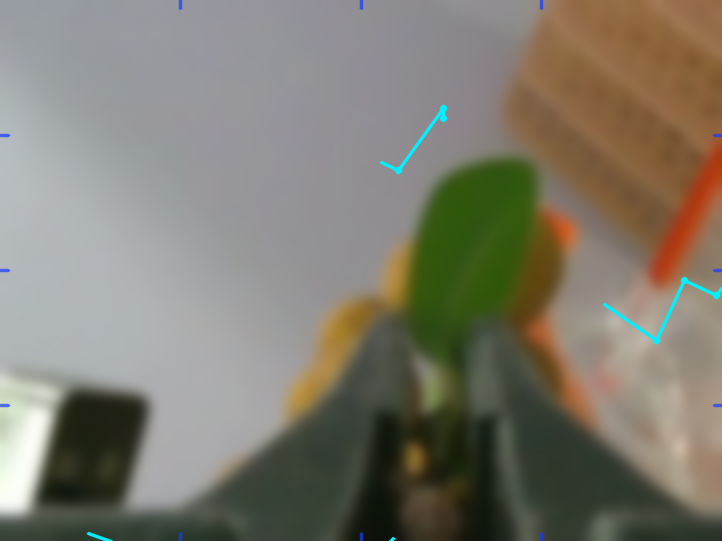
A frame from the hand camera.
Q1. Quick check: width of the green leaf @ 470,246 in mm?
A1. 17 millimeters

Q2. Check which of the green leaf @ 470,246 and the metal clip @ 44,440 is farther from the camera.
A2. the metal clip

